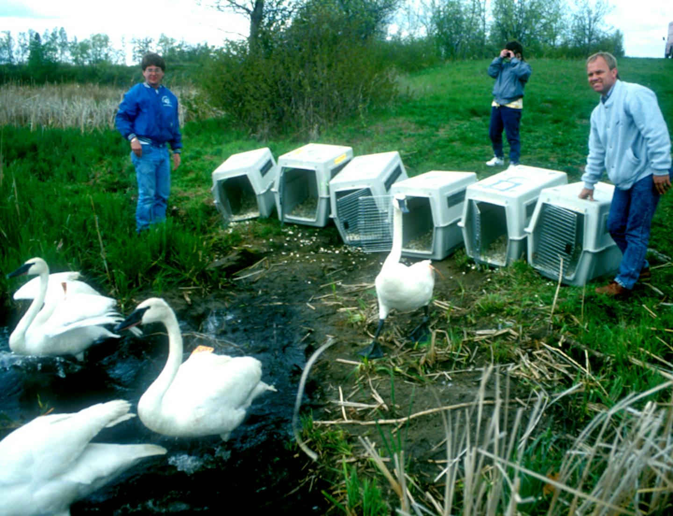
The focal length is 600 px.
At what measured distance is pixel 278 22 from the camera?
42.3 ft

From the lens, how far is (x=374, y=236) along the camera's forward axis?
21.5 ft

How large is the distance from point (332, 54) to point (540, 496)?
35.5ft

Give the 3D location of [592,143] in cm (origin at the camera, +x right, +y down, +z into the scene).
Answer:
(216, -97, 507)

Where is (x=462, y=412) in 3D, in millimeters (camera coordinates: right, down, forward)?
(784, 958, 3730)

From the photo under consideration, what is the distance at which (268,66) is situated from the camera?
11859mm

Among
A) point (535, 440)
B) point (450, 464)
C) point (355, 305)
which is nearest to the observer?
point (450, 464)

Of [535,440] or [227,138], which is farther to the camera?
[227,138]

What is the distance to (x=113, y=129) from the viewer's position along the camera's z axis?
12953mm

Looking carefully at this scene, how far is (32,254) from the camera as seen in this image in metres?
5.75

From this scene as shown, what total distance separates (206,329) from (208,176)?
446 centimetres

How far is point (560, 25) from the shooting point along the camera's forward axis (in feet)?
111

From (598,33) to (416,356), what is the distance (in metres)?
31.6

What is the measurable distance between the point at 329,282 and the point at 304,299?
1.45ft

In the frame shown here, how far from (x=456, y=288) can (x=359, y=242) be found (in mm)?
1524

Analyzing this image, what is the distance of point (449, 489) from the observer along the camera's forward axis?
2.03 m

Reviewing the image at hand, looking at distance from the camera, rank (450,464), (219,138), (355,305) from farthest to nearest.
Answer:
(219,138) > (355,305) > (450,464)

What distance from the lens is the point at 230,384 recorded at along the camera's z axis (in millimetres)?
3764

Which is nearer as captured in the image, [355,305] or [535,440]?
[535,440]

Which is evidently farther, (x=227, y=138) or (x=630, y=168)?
(x=227, y=138)

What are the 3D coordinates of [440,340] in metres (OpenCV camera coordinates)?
(0.81, 0.64, 4.66)

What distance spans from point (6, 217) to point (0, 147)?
173cm

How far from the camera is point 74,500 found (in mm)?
3227
